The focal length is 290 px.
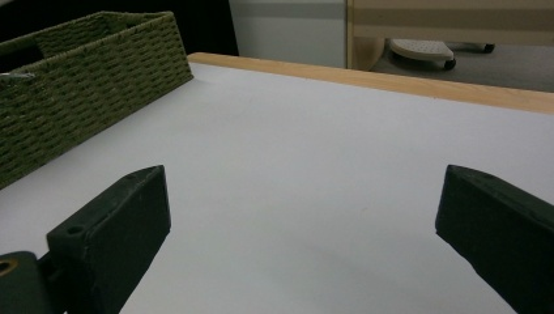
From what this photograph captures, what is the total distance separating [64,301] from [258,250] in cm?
19.4

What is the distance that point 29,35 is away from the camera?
53.5 cm

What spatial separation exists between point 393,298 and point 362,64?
1.676m

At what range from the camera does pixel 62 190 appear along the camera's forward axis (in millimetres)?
348

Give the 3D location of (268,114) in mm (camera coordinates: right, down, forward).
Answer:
(-11, -62, 414)

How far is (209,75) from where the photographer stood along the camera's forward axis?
0.566 metres

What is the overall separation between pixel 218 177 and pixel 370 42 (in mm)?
1685

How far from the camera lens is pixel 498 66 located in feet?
5.371

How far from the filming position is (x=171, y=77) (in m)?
0.521

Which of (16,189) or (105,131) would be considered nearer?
(16,189)

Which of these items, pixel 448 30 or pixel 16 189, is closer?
pixel 16 189

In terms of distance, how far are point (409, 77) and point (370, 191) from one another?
29.4 centimetres

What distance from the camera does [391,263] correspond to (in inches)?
8.58

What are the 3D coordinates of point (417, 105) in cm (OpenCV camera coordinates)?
(18.7, -6.8, 37.4)

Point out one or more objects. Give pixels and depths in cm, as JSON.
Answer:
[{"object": "basket", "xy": [84, 84], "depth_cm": 41.0}]

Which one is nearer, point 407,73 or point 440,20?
point 440,20

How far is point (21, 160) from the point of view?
37.4 centimetres

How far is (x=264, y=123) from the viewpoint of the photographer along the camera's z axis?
15.65 inches
